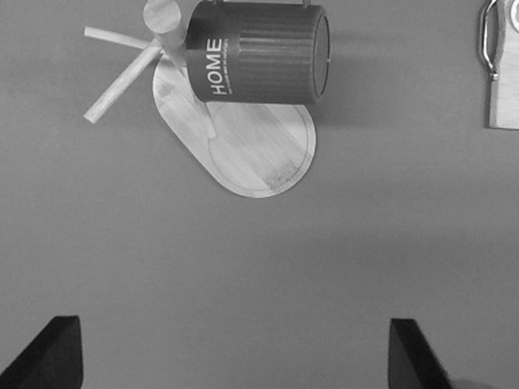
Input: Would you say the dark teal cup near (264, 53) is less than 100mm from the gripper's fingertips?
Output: no
